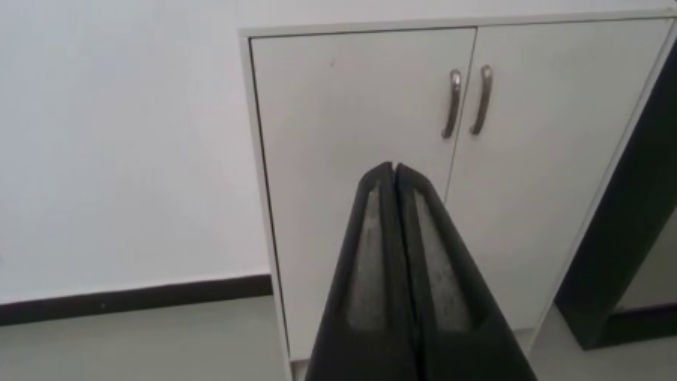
Are the camera and the point at (326,246) separated by more than 200 centimetres? True or false?
false
Tell me the distance between the point at (330,63) and the point at (326,246). I need it in centimeters. Digits only.
31.5
Is the point at (634,305) farther from the camera than the point at (144,315)? True or false?
false
How far is the point at (367,62) from the point at (270,378), in centimeters? Digits only.
85.1
What depth would a depth sensor at the camera report for the point at (330,63), in centimeters? Digits only.
59.1
How much is the distance from the point at (144,315) to the point at (395,18), in centimeters? Digits only.
104.9
Verify: the point at (367,62) has smaller depth from the camera than the point at (270,378). True or false?
true
What is the distance between the camera and the point at (395,18), in centimeters? Digits only.
57.3
